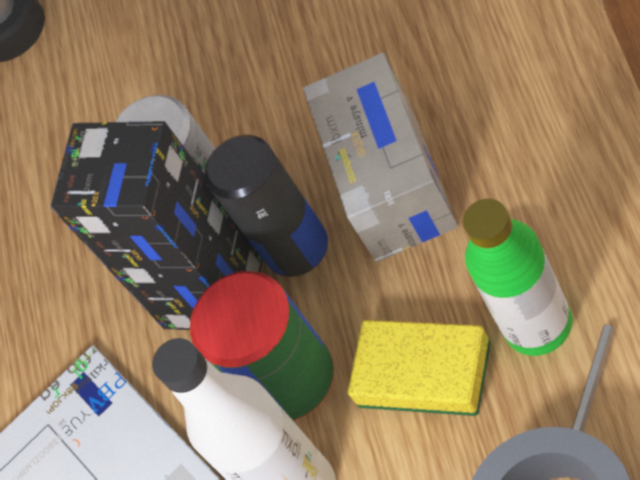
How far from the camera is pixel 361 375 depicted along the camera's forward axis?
125.2cm

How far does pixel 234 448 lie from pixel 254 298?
5.18 inches

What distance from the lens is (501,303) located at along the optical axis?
3.853ft

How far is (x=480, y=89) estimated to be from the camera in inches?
53.86

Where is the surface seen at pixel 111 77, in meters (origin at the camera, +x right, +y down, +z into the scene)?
(-0.180, -0.140, 1.496)

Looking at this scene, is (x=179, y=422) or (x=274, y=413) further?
(x=179, y=422)

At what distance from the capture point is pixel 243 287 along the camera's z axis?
1.219m

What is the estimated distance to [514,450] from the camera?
45.84 inches

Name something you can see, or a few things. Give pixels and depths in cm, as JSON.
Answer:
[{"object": "can", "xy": [266, 205], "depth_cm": 124.9}, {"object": "box", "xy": [379, 158], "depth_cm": 127.9}]

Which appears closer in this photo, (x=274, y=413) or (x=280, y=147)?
(x=274, y=413)

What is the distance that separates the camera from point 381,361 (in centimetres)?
125.2

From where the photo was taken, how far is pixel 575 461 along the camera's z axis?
1.156 m

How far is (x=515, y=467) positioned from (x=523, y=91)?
1.086 ft

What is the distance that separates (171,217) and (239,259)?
0.401ft

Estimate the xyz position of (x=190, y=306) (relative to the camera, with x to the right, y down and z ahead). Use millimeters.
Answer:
(-97, 50, 1305)

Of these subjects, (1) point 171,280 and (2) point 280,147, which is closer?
(1) point 171,280

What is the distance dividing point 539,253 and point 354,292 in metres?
0.205

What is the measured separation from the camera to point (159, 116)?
1.300m
